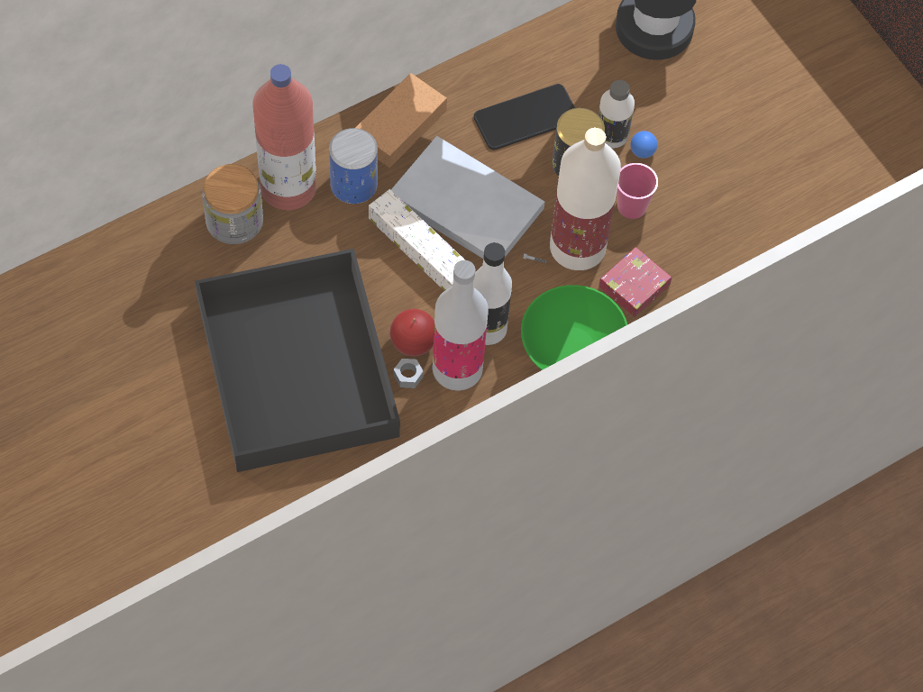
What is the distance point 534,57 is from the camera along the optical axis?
11.742 feet

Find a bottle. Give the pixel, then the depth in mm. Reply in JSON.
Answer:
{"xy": [616, 113], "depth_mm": 3420}

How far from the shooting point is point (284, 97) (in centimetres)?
319.6

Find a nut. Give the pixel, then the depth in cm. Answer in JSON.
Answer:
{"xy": [408, 366], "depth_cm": 330.0}

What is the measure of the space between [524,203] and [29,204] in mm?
942

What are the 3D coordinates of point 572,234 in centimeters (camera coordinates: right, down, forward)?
(16.7, -16.7, 330.7)

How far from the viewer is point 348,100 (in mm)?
4129

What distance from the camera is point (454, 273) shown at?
119.78 inches

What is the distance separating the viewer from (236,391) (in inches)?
129.08

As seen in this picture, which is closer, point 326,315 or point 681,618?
point 326,315

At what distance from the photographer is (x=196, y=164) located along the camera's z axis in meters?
4.021

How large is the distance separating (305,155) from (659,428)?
670 millimetres

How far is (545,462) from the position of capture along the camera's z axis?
3.103 meters

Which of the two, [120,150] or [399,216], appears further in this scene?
[120,150]

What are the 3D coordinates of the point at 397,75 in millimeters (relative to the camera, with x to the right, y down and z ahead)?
(-120, -511, 4153)

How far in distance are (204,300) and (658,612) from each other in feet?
3.763

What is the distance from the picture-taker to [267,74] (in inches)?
153.75

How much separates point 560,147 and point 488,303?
1.074 ft

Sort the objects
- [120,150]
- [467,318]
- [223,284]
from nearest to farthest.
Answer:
[467,318] → [223,284] → [120,150]
